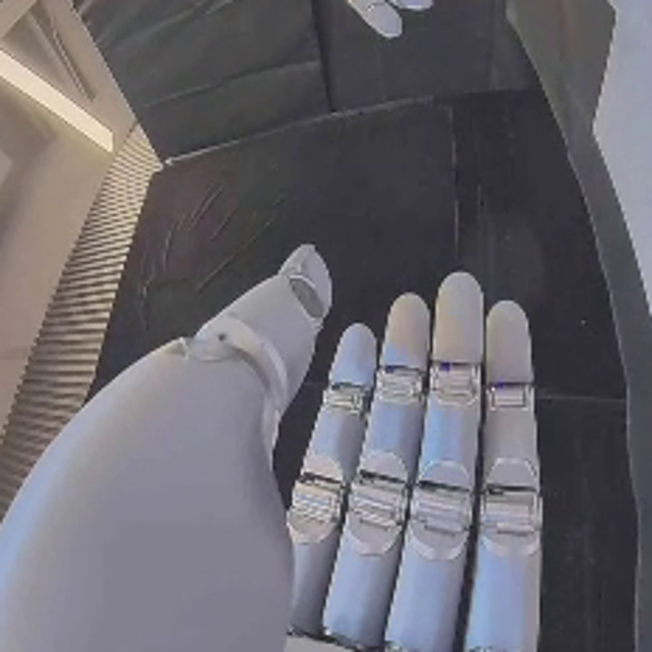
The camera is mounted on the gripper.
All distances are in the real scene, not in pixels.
Question: Please determine how far apart pixel (313, 181) and pixel (251, 139) are.
Answer: 15.7 inches

Question: At what distance from the camera does pixel (271, 203) appear?
Answer: 47.0 inches

Question: Check which of pixel (431, 186) and pixel (259, 164) is farther from the camera.
Answer: pixel (259, 164)

Question: Estimate the distance from the camera to pixel (251, 139).
Answer: 55.8 inches

Question: Is pixel (361, 105) in excess of 30 inches from the lens?
Answer: yes

Question: how far away is pixel (313, 181) from the camera in this shot
Answer: 46.7 inches

Question: Need depth of pixel (127, 344) from the camera.
Answer: 42.4 inches

